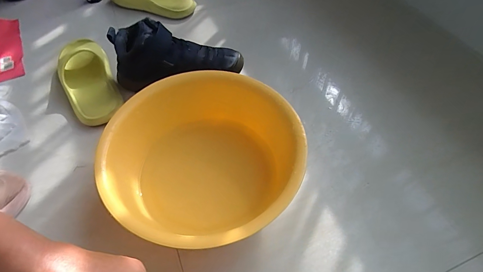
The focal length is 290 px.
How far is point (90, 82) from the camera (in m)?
0.580
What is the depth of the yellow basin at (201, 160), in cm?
46.4
